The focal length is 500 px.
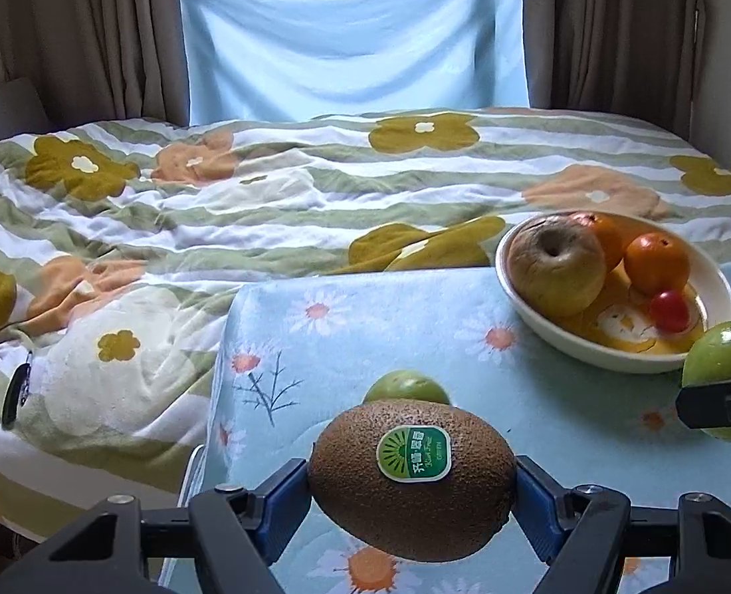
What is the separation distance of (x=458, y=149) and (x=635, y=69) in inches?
31.55

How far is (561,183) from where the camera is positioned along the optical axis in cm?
93.3

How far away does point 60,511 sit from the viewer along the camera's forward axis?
56.8 centimetres

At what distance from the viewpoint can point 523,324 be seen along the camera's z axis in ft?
1.196

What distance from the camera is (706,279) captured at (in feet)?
1.152

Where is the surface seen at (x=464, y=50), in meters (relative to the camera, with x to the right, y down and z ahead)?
(0.308, -0.833, 1.492)

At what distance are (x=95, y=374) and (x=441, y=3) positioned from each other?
1442mm

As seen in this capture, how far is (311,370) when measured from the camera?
1.148ft

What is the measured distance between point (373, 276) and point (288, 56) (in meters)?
1.353

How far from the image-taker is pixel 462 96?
5.168ft

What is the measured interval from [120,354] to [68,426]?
0.130m

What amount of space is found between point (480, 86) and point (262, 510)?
5.569 feet

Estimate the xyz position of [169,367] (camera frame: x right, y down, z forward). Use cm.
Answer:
(-27.3, 9.1, 64.4)

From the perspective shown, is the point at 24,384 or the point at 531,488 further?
the point at 24,384

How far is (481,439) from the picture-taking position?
0.128m

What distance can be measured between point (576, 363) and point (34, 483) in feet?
2.329

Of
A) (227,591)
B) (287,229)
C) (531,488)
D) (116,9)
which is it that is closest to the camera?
(227,591)

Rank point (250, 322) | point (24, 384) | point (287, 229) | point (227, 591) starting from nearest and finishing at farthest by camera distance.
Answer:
point (227, 591)
point (250, 322)
point (24, 384)
point (287, 229)

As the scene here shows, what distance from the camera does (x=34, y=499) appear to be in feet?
1.853

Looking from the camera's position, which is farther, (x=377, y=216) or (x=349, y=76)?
(x=349, y=76)

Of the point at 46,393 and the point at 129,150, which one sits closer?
the point at 46,393

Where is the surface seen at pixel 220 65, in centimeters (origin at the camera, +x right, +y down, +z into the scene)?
(-49.9, -79.3, 151.2)

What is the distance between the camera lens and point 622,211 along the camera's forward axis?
0.832 meters
